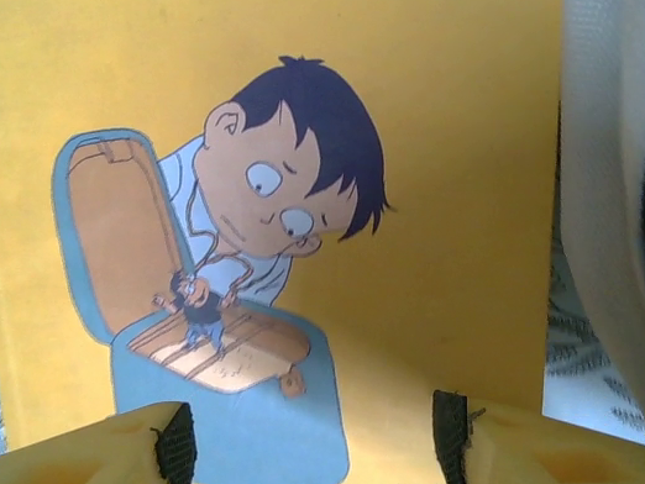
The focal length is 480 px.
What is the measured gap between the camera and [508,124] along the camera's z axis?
9.1cm

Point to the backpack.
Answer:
[604,127]

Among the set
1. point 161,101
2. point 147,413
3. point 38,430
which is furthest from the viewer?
point 38,430

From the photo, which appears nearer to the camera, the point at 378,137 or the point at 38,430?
the point at 378,137

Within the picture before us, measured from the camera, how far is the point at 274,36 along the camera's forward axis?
97 millimetres

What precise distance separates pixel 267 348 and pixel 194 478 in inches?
1.71

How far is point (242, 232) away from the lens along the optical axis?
0.108 metres

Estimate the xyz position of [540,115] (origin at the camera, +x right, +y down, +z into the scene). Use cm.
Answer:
(4.0, -2.3, 9.0)

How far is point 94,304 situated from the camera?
0.121 meters

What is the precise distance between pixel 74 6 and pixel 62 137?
0.097 feet

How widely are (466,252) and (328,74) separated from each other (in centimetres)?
4.5

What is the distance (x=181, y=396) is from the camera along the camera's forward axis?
12.0 cm

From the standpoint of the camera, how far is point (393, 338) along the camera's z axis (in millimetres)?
105

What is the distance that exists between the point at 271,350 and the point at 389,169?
0.049 m

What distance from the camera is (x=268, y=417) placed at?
0.116 meters

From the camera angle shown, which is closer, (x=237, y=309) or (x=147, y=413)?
(x=147, y=413)

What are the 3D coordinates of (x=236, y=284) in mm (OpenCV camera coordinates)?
(-20, 10, 111)

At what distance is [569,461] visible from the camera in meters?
0.072
